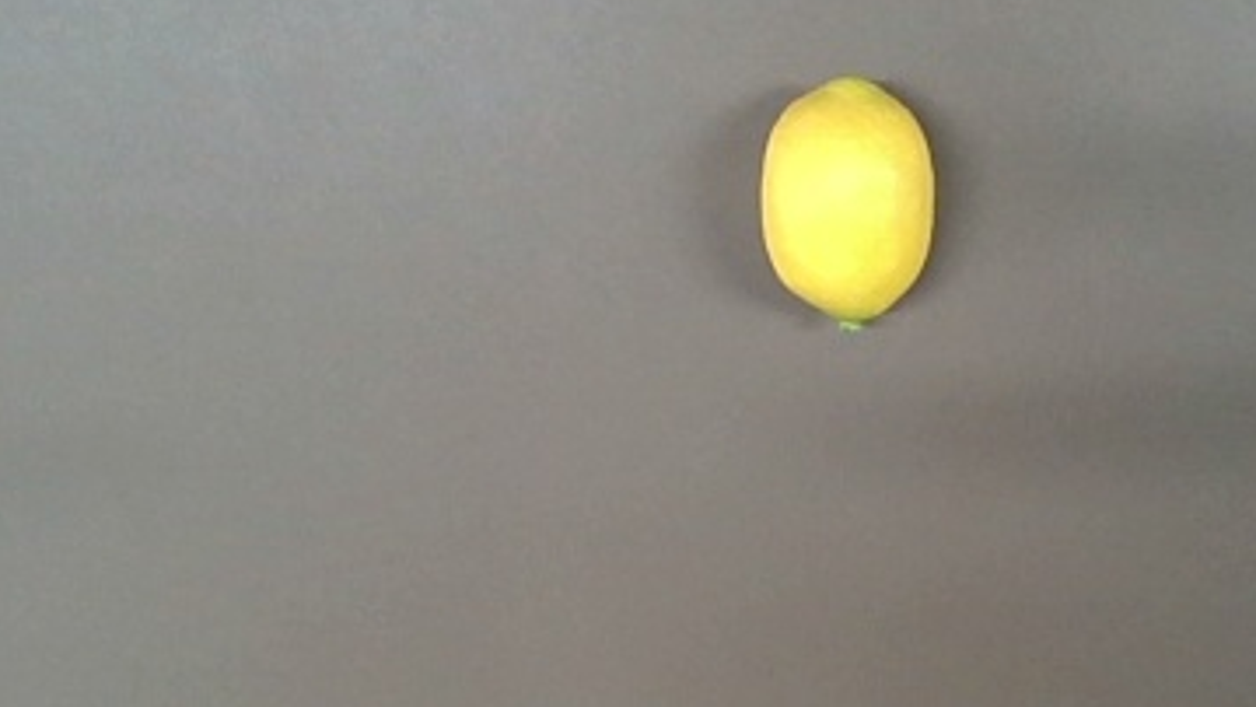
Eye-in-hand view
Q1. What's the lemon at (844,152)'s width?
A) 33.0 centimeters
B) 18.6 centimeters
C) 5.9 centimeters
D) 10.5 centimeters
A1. C)

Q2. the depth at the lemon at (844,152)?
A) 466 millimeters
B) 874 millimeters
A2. A)

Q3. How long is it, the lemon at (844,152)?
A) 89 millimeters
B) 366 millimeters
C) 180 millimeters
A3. A)

